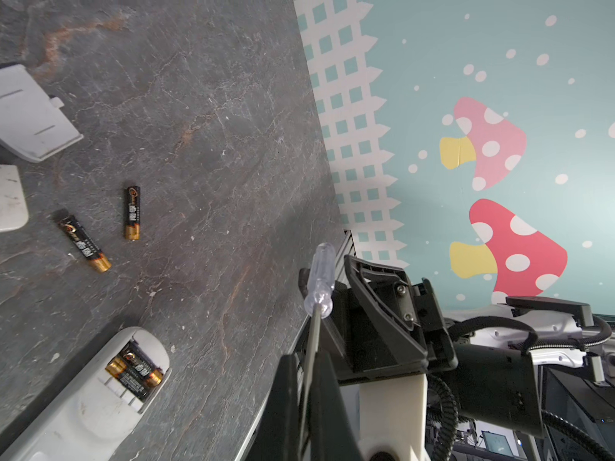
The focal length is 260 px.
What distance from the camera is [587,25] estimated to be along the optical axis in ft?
1.460

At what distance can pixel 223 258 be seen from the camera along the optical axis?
0.312 metres

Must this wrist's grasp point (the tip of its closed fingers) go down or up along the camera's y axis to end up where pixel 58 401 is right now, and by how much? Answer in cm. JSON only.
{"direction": "down", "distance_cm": 5.3}

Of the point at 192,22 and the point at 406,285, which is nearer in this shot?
the point at 406,285

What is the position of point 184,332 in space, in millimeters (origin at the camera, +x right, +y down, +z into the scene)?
(-123, 94, 257)

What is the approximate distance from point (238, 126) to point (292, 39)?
11.97 inches

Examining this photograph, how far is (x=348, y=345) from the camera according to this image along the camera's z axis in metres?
0.201

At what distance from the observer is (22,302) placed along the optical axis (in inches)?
6.21

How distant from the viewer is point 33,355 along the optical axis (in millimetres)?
161

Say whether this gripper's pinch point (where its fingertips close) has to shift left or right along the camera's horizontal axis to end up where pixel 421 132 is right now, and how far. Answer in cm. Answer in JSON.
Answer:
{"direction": "right", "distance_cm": 26.8}

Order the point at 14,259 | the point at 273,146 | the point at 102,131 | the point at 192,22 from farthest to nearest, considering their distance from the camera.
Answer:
1. the point at 273,146
2. the point at 192,22
3. the point at 102,131
4. the point at 14,259

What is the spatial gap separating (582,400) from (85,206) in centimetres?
89.5

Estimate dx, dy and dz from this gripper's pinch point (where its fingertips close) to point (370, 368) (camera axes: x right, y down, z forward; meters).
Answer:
(0.048, 0.045, 0.095)

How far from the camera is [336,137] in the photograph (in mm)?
683

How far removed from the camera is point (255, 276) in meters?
0.362

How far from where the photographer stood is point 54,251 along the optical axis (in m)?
0.172

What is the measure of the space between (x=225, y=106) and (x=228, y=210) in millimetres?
129

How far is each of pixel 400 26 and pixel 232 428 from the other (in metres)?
0.722

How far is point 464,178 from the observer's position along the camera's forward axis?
2.003 ft

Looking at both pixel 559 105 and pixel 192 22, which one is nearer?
pixel 192 22

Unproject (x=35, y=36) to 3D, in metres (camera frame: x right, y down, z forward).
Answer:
(-0.187, -0.125, 0.169)

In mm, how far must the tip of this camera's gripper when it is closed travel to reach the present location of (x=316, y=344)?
15

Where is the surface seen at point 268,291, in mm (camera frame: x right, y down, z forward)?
(-59, 84, 387)

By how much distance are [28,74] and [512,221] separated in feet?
2.630

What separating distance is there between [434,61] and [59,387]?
71.7 centimetres

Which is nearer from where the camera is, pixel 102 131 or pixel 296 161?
pixel 102 131

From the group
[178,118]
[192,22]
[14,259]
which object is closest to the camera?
[14,259]
